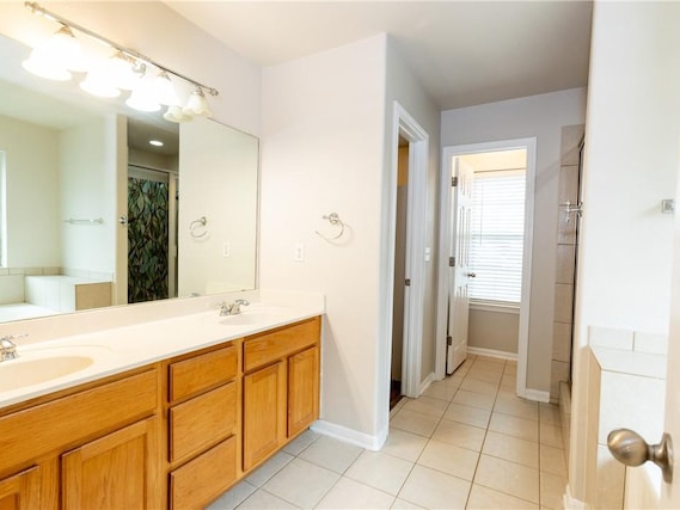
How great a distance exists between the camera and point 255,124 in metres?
2.43

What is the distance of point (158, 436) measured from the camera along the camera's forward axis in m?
1.31

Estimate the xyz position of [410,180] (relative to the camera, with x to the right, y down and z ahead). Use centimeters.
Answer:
(57, -61, 285)

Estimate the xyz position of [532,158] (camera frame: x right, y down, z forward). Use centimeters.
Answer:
(158, -80, 287)

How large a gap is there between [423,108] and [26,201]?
2562 mm

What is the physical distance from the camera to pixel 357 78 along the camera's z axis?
2.12 m

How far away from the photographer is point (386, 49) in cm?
205

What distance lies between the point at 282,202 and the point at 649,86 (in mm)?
1977

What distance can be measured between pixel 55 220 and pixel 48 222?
1.1 inches

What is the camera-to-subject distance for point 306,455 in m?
2.06

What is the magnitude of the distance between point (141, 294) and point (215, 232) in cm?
61

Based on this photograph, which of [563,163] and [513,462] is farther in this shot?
[563,163]

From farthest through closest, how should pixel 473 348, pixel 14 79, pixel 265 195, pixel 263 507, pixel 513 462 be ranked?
pixel 473 348, pixel 265 195, pixel 513 462, pixel 263 507, pixel 14 79

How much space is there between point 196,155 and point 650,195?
7.62 ft

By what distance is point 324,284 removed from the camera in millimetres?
2271

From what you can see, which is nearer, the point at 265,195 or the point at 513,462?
the point at 513,462

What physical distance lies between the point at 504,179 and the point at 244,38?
10.3 feet

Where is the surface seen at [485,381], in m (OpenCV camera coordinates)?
(1.36, 1.18, 3.25)

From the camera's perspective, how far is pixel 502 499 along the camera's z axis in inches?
67.7

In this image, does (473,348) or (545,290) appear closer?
(545,290)

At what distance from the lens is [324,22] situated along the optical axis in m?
1.94

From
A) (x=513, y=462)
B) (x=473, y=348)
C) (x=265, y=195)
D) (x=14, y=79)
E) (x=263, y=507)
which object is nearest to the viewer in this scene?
(x=14, y=79)

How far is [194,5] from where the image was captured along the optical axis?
1.82 m
